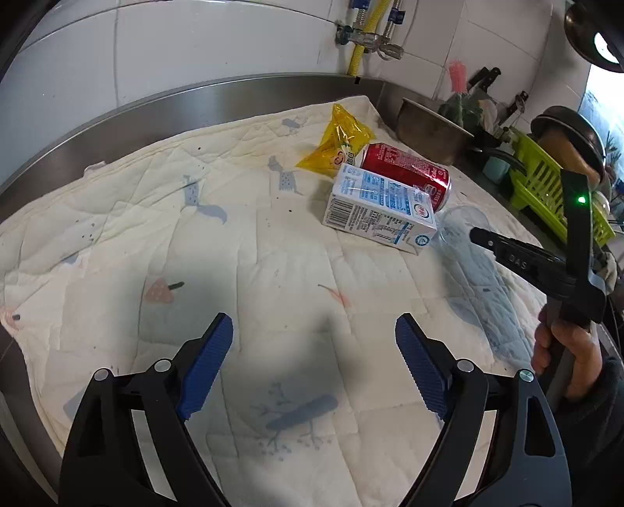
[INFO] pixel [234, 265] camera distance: 18.8 cm
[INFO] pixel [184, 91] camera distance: 17.1 cm
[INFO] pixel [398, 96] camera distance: 53.2 cm
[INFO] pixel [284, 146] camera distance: 32.5 cm
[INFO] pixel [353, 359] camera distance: 15.5 cm
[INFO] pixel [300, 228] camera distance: 23.0 cm
